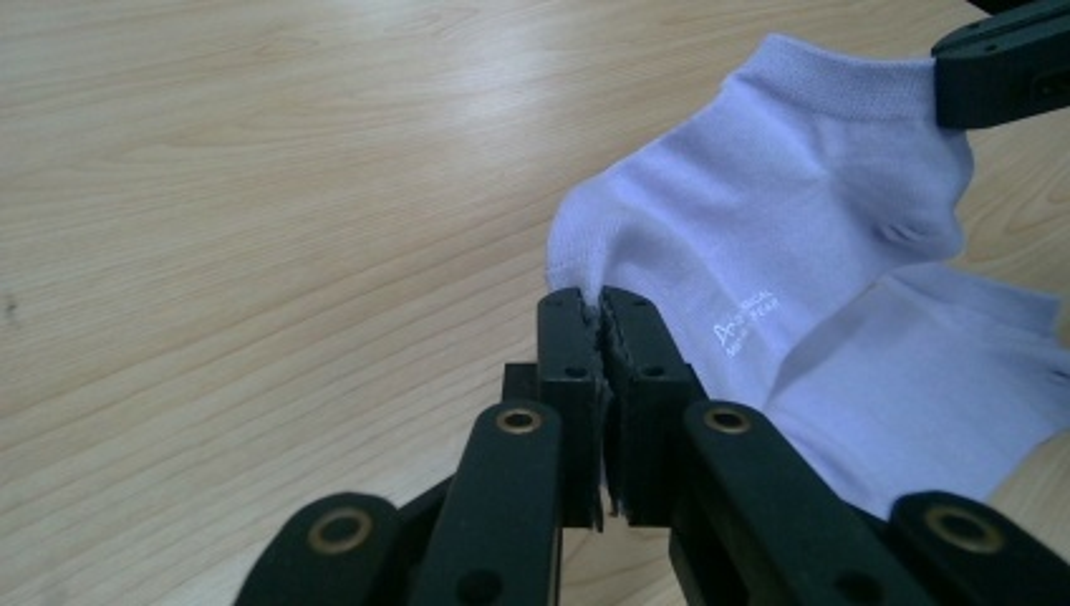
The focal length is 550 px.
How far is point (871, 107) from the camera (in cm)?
15.7
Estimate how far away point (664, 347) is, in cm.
8.6
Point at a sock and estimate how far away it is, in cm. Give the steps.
Position in the image: (788, 195)
Opposite edges: (696, 116), (842, 303)
Apparent span = √((842 − 696)² + (303 − 116)²) = 237 px
Real span ≈ 7.5 cm
Depth = focal length × real span ÷ apparent span = 550 × 7.5 ÷ 237 = 17.4 cm
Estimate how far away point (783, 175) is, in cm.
16.6
